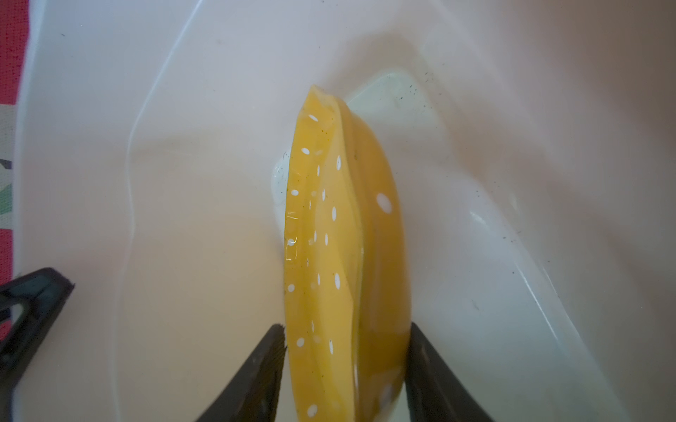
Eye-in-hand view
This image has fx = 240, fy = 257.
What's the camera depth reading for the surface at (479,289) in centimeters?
Estimated at 17.0 centimeters.
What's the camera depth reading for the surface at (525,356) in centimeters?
Estimated at 15.5 centimeters.
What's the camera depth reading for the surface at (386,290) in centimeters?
Estimated at 7.9 centimeters.
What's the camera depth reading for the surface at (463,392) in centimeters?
Estimated at 6.3 centimeters.
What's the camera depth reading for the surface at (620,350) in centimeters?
Estimated at 13.3 centimeters.
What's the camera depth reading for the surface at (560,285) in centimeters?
Estimated at 14.7 centimeters.
